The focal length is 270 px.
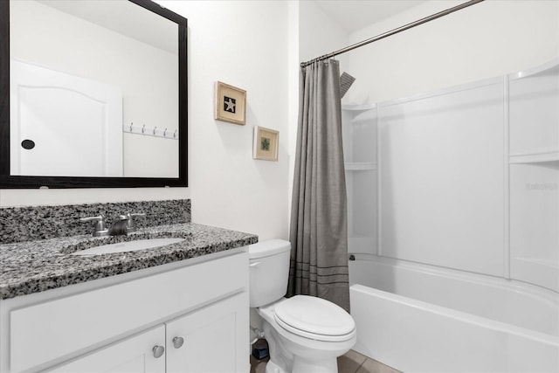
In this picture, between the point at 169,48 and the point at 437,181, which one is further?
the point at 437,181

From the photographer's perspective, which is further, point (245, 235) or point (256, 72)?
point (256, 72)

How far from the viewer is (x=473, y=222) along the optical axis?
199 centimetres

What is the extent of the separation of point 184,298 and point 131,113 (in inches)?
34.9

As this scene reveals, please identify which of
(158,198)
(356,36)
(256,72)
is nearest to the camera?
(158,198)

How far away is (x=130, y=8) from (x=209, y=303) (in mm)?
1345

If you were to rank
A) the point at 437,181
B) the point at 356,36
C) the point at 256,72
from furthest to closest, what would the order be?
the point at 356,36 → the point at 437,181 → the point at 256,72

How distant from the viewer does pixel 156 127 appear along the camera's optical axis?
4.30 ft

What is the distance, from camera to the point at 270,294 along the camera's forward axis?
5.16 ft

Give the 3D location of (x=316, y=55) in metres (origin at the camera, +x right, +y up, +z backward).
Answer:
(0.31, 1.10, -2.23)

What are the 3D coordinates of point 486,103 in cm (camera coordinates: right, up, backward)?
(151, 61, -194)

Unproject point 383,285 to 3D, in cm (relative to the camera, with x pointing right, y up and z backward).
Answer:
(91, -86, -233)

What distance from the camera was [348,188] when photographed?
8.50 ft

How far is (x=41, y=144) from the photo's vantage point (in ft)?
3.28

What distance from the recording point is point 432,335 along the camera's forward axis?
146 cm

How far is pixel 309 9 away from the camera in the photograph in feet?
7.08

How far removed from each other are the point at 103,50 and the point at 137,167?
0.52 m

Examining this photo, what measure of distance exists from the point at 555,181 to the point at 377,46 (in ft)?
5.84

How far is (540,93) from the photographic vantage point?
1737 mm

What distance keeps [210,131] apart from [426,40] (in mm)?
2074

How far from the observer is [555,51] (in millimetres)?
1787

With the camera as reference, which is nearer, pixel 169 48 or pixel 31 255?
pixel 31 255

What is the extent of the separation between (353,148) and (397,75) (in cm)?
76
